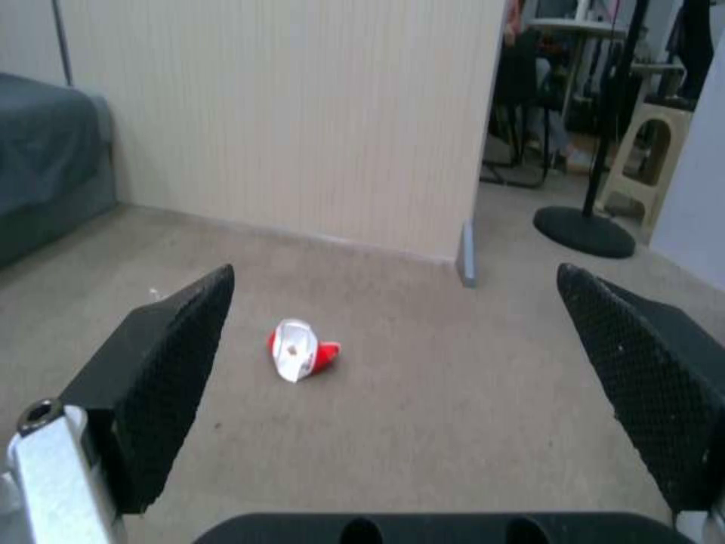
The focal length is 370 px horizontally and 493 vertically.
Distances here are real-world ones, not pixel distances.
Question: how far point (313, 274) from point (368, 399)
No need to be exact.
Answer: Approximately 0.4m.

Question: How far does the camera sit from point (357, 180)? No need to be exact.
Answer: Around 1.2m.

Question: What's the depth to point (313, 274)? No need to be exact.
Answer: 1.1m or so.

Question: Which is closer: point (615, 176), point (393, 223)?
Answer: Point (393, 223) is nearer the lens.

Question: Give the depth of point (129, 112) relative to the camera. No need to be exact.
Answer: Its depth is about 1.3m.

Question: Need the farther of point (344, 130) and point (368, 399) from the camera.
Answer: Point (344, 130) is farther.

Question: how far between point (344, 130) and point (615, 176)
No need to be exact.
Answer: Estimated: 1.6m.

